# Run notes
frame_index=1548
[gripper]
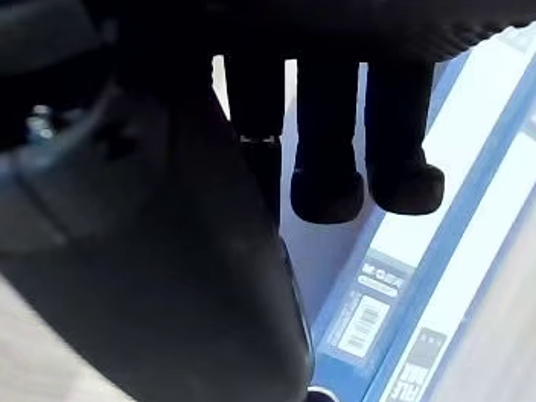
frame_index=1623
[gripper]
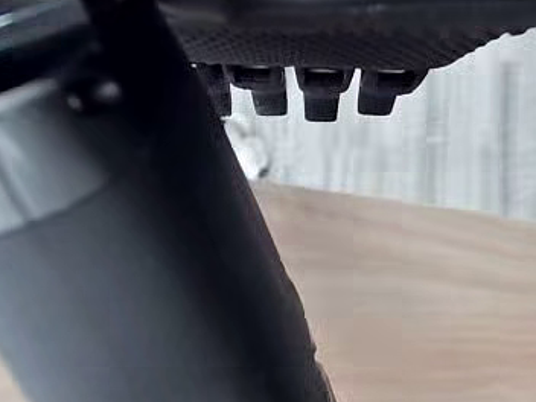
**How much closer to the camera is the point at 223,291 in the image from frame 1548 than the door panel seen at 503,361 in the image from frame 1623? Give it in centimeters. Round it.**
15

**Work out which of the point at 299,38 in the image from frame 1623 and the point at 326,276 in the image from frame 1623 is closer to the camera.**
point at 299,38 in the image from frame 1623

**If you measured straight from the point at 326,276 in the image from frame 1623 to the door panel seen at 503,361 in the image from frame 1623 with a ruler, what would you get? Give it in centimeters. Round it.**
11

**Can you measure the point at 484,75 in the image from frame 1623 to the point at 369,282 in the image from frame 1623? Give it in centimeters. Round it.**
75

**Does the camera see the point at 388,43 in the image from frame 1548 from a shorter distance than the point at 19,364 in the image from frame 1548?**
yes

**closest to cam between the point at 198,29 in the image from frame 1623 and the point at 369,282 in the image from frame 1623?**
point at 198,29 in the image from frame 1623

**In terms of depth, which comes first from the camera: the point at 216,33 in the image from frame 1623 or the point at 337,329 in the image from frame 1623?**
point at 216,33 in the image from frame 1623

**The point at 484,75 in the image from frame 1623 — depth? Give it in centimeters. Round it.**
79

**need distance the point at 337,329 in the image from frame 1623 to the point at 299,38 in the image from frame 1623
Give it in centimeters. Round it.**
13

